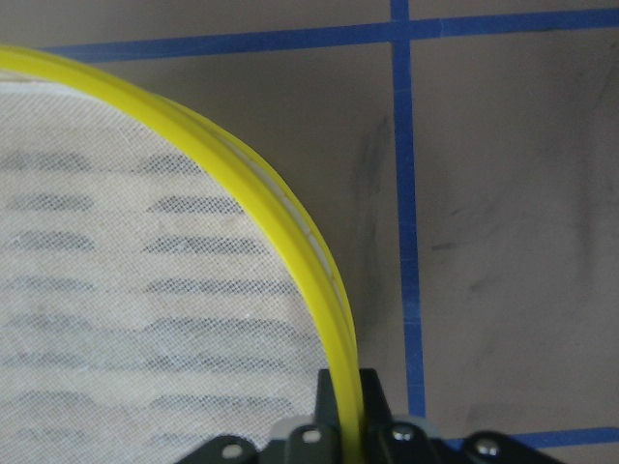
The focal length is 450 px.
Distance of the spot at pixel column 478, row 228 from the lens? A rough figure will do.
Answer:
25 centimeters
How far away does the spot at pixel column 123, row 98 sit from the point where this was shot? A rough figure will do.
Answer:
13 centimeters
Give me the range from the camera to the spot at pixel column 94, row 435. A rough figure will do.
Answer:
19 centimeters
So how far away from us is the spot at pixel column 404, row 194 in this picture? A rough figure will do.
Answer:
25 centimeters
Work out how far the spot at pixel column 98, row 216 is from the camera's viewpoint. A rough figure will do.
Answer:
17 centimeters
